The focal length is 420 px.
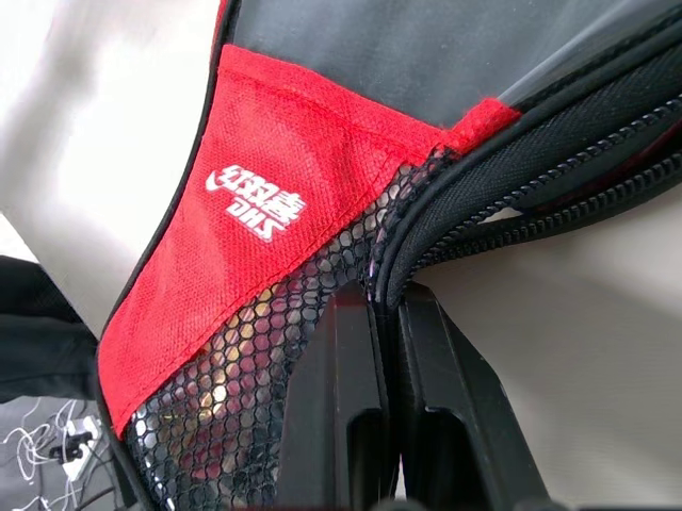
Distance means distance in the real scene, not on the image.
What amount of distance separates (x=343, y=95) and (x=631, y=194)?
0.253ft

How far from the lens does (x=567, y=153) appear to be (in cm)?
6.7

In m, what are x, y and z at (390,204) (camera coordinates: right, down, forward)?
(0.013, -0.012, 0.101)

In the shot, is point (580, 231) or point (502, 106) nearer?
point (502, 106)

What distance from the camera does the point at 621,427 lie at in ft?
0.301

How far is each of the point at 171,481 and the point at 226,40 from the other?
155 millimetres

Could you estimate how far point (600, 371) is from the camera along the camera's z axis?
9.4 cm

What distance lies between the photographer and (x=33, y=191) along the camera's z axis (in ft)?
0.883

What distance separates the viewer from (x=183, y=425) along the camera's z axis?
0.364 feet

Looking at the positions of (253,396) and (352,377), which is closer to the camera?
(352,377)

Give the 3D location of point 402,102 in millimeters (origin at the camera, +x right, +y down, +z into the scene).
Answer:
(19, -44, 122)

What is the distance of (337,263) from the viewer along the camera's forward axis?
0.104 m

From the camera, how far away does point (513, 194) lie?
0.072 metres

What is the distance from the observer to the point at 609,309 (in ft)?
0.309

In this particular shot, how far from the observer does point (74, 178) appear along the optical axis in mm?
242

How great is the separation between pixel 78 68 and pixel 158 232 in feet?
0.528

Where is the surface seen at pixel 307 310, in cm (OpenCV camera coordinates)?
(-0.7, 1.4, 10.5)

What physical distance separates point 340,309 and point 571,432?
0.064 meters

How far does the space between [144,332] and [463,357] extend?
4.21 inches

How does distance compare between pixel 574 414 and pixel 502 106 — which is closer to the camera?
pixel 502 106

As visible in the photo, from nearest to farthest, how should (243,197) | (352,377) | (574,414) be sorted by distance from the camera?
(352,377) < (574,414) < (243,197)

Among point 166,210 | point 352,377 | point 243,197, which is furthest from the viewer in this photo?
point 166,210

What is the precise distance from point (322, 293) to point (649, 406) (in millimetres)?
76
